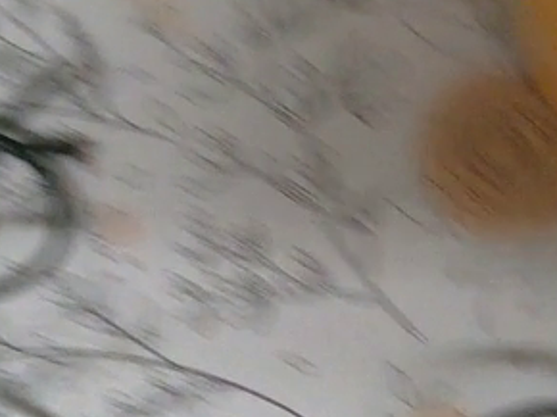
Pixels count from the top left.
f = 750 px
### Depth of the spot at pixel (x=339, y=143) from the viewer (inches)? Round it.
Maybe 7 in.

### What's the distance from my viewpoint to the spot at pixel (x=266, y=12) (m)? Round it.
Around 0.19 m.

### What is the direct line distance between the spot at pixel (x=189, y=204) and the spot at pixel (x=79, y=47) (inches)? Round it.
About 2 in, straight-line.

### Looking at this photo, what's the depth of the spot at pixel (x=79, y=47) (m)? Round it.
Looks like 0.19 m.

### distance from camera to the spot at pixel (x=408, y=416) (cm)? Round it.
It's roughly 18 cm from the lens.

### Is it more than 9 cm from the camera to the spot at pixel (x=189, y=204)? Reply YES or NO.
YES

